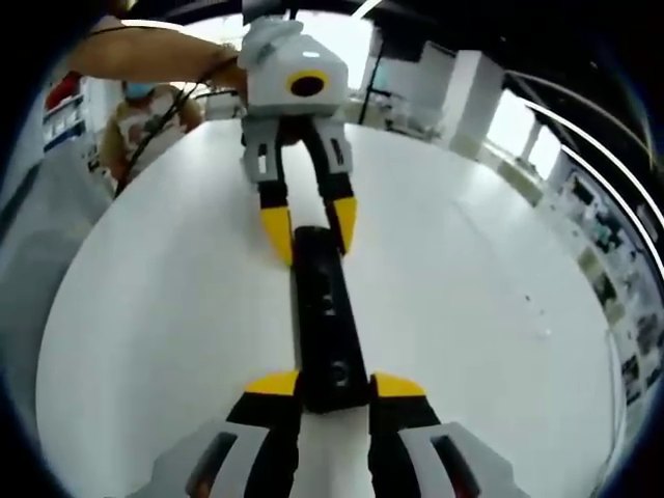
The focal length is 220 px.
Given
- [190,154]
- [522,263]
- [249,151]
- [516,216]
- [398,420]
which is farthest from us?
[516,216]

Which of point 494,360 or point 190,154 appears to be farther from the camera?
point 190,154

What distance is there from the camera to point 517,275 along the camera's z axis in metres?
0.248

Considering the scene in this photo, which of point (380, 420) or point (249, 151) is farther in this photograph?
point (249, 151)

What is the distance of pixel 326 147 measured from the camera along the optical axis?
0.162 metres

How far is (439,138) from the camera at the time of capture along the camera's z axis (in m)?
2.519

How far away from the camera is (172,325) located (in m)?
0.128

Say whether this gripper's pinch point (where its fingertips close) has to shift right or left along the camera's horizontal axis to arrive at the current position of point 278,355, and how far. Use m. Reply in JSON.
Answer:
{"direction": "left", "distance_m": 0.049}

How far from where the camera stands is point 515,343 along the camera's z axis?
0.168 m

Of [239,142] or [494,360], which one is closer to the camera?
[494,360]

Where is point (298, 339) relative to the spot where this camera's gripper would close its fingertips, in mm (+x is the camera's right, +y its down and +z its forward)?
(-36, -3, 18)

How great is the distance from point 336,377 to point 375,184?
292mm

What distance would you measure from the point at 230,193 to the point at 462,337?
305mm

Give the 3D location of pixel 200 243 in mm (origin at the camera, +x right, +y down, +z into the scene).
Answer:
(-131, -21, 186)

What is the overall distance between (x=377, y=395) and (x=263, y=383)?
5.2cm

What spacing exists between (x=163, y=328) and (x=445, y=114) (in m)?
3.586

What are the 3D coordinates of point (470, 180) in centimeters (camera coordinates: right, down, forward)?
(38.1, -23.7, 49.5)

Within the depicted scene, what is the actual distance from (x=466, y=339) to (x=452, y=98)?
11.792 ft

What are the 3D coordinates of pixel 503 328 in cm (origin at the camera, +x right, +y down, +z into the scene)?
(18.5, 7.0, 18.0)

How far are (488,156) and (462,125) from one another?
655 mm

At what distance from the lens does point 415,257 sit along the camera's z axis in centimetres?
22.4

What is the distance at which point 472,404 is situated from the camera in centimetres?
12.5

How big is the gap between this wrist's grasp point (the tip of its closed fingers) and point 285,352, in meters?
0.045

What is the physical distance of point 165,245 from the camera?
0.575 ft

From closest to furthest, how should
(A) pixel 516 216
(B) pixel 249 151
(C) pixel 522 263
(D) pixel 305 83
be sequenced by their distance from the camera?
(D) pixel 305 83 → (B) pixel 249 151 → (C) pixel 522 263 → (A) pixel 516 216

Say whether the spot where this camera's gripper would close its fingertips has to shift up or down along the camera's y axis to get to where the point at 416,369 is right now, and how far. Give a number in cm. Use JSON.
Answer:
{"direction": "down", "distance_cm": 2.4}

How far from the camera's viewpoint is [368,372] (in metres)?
0.137
